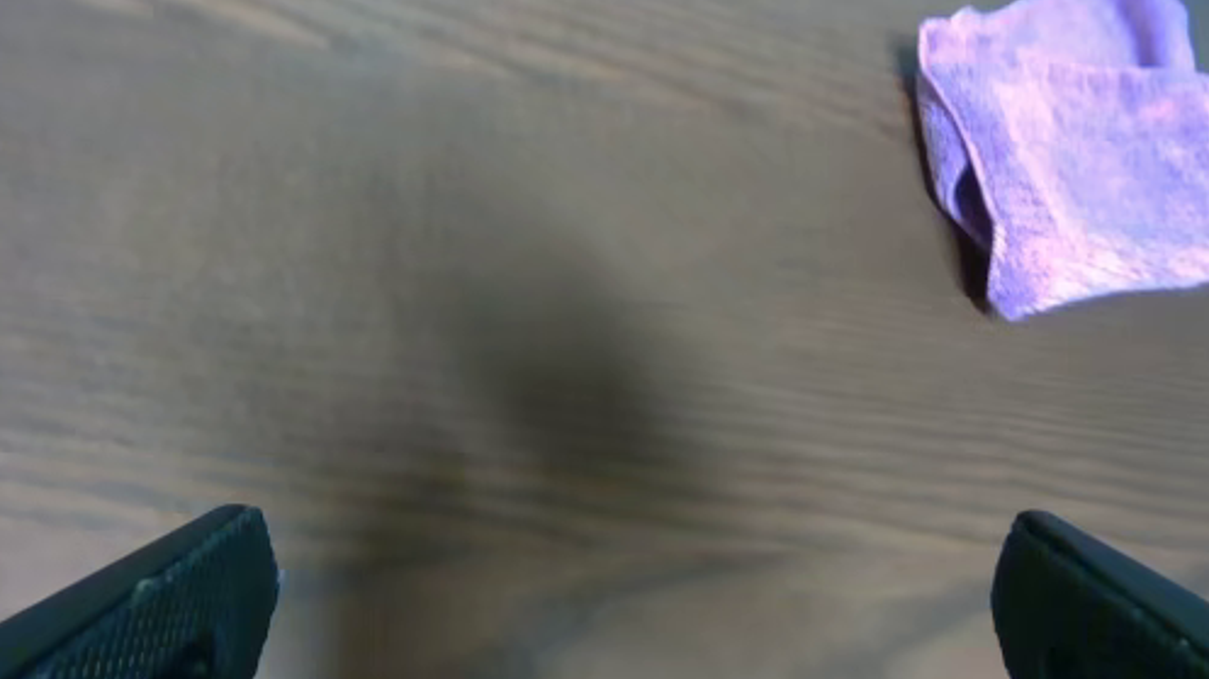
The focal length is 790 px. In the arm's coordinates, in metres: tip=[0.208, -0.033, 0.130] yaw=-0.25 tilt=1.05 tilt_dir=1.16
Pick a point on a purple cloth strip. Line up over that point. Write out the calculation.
Purple cloth strip: at (1137, 171)
Going straight down, the gripper lands at: (473, 668)
Gap right in the picture: about 0.291 m
Gap up in the picture: about 0.223 m
Picture right, in the arm's axes = (cos(yaw), sin(yaw)) = (cos(-0.25), sin(-0.25)) = (0.969, -0.247)
Picture up, in the arm's axes = (-sin(yaw), cos(yaw)) = (0.247, 0.969)
Move = gap right * picture right + gap up * picture up = 0.291 * (0.969, -0.247) + 0.223 * (0.247, 0.969) = (0.337, 0.144) m
New position = tip + move = (0.208, -0.033) + (0.337, 0.144) = (0.545, 0.111) m
Length of the move = sqrt(0.337^2 + 0.144^2) = 0.366 m
Lined up already (within 0.02 m)? 0.366 >= 0.02, so no
